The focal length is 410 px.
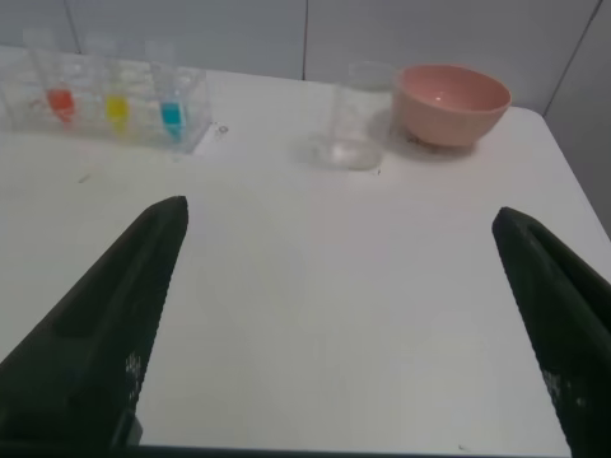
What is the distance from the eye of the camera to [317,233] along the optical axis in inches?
16.72

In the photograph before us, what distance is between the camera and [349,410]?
291 millimetres

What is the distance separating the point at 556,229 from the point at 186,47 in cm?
60.5

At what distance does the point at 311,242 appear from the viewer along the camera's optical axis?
41.5cm

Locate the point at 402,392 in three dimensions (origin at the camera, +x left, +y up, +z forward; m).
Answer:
(-0.072, -0.121, 0.303)

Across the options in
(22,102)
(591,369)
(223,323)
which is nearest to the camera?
(591,369)

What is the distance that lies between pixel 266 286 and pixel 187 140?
24.8 cm

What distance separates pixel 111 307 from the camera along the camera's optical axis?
79 mm

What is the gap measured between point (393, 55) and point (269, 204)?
35.4 cm

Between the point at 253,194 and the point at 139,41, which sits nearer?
the point at 253,194

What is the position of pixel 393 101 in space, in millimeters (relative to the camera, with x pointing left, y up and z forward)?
(-118, 170, 550)

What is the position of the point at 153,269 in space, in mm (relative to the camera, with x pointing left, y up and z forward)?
(35, -9, 96)

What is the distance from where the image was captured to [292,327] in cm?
34.0

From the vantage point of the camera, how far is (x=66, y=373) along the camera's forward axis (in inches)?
2.62

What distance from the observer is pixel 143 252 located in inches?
3.68

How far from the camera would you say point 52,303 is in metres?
0.352

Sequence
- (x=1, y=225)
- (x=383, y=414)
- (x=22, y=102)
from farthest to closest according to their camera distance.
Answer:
(x=22, y=102)
(x=1, y=225)
(x=383, y=414)

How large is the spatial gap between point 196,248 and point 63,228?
148 millimetres

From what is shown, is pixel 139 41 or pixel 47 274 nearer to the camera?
pixel 47 274

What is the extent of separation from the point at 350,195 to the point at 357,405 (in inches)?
9.53

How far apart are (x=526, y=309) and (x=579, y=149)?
0.741 metres

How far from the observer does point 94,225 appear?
1.406 feet

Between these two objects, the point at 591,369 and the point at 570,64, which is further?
the point at 570,64
